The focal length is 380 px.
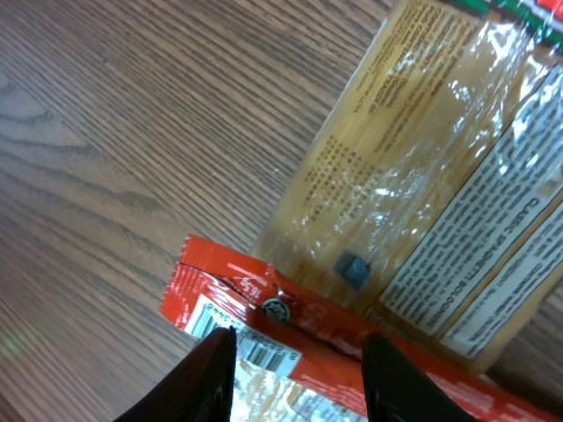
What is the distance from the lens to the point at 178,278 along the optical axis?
105mm

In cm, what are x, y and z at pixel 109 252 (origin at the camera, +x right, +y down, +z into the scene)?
(-8.7, 2.1, 19.7)

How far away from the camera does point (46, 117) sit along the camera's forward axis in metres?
0.203

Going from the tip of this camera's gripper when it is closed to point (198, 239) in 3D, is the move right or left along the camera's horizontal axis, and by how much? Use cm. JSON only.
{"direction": "left", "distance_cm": 2.7}

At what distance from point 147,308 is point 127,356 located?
3.3 centimetres

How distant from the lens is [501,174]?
89 millimetres

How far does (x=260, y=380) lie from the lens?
0.434 ft

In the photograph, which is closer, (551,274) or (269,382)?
(551,274)

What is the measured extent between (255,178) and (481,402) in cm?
10.8

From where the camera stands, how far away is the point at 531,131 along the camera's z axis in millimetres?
85

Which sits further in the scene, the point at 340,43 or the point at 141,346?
the point at 141,346

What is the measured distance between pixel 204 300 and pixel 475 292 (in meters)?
0.072

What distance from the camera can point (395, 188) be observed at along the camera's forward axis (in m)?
0.102

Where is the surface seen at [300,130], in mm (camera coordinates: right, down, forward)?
(8, -31, 147)

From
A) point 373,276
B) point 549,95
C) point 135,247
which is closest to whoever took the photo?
point 549,95

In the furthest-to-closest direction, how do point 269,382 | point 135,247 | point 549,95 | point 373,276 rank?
point 135,247 → point 269,382 → point 373,276 → point 549,95

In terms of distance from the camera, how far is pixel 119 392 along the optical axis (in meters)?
0.209

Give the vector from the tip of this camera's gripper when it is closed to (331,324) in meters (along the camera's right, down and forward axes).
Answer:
(0.008, -0.004, 0.006)

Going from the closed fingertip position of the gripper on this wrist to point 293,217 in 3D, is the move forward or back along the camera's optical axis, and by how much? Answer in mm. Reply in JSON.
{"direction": "forward", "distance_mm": 28}

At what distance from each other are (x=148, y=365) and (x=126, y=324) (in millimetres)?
24

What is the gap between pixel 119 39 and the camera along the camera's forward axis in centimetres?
17.7

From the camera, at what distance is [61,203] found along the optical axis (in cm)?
20.7

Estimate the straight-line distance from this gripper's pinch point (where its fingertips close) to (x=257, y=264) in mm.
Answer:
24

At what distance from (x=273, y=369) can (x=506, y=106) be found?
0.295ft

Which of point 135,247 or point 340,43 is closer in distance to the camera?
point 340,43

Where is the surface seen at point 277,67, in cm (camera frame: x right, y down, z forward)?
(-0.1, -5.6, 14.7)

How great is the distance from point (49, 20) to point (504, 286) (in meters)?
0.228
